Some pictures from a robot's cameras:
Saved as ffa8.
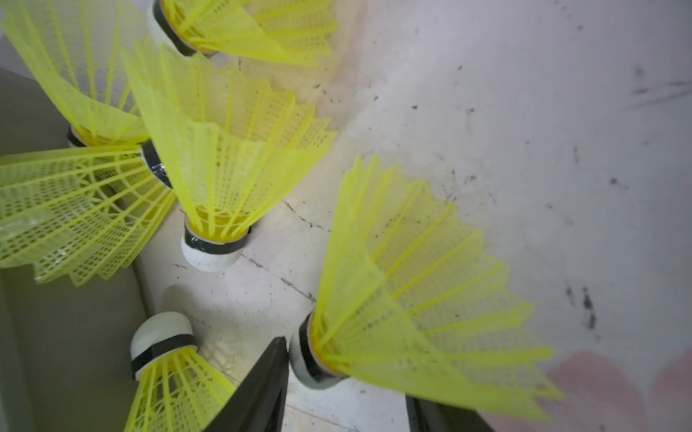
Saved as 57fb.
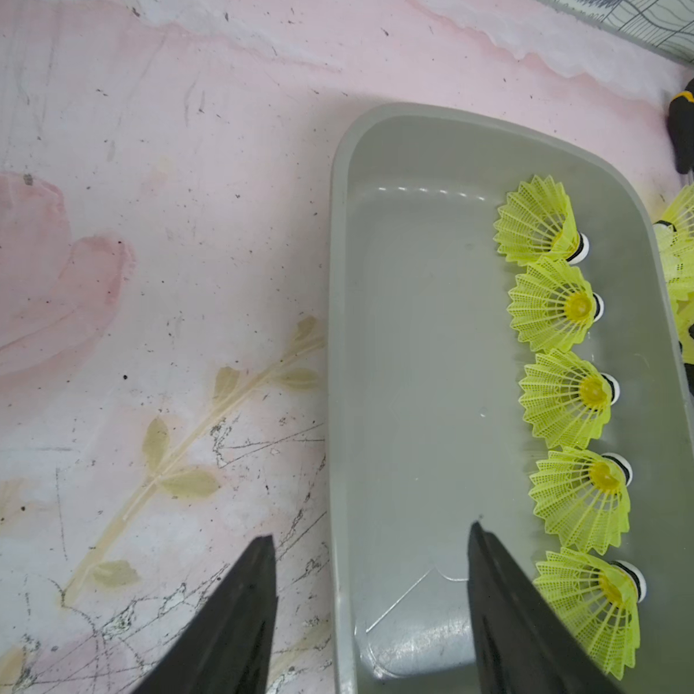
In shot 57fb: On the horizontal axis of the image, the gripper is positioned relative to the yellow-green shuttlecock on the left.
